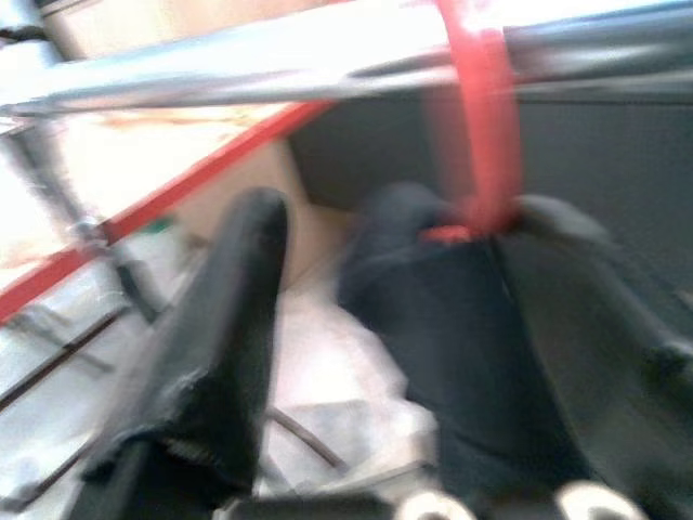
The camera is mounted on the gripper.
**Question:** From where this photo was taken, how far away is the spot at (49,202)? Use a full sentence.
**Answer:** Looking through the camera, the spot at (49,202) is about 26.8 cm away.

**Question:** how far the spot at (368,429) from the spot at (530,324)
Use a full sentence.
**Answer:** From the spot at (368,429) to the spot at (530,324) it is 87.7 cm.

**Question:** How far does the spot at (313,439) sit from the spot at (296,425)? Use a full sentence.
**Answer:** A string stretched from the spot at (296,425) to the spot at (313,439) would measure 5.4 cm.

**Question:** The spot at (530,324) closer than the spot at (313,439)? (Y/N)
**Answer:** Y

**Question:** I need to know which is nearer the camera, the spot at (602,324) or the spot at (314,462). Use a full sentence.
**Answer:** Between the spot at (602,324) and the spot at (314,462), the one closer to the camera is the spot at (602,324).

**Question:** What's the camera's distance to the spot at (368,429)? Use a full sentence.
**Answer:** The camera sees the spot at (368,429) at a depth of 89.2 cm.

